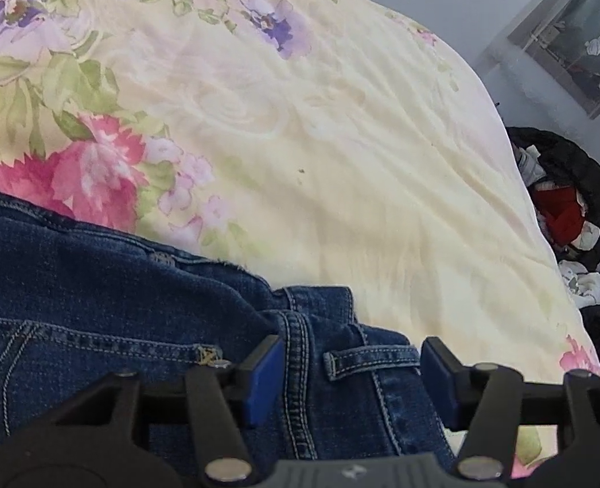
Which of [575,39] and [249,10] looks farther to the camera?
[575,39]

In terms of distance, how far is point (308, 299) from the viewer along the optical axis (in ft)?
0.737

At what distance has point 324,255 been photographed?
9.92 inches

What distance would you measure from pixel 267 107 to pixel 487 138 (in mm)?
318

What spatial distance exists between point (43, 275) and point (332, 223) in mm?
170

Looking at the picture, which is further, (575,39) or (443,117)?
(575,39)

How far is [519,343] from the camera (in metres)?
0.288

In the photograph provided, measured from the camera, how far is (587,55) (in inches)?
64.28

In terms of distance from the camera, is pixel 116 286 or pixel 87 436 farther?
pixel 116 286

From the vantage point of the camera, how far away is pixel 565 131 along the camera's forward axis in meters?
1.993

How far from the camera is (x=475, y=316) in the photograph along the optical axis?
28.0 cm

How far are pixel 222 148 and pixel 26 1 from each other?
0.683ft

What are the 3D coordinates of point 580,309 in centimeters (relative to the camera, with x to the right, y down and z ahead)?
(95.7, 23.2, 123.9)

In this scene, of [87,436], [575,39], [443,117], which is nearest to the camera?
[87,436]

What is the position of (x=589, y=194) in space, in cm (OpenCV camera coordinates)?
(135.4, -23.4, 168.2)

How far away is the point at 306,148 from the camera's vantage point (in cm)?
29.1

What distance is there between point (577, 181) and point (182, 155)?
6.492 feet

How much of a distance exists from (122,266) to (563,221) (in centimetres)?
198.4

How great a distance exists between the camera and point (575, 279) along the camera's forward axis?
139.3cm

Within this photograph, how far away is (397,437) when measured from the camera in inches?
7.17

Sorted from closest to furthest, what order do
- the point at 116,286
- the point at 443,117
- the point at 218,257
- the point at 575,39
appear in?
the point at 116,286 < the point at 218,257 < the point at 443,117 < the point at 575,39

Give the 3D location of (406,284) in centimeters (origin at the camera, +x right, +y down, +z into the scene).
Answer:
(6.7, 2.6, 26.7)

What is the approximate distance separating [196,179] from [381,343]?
0.439ft
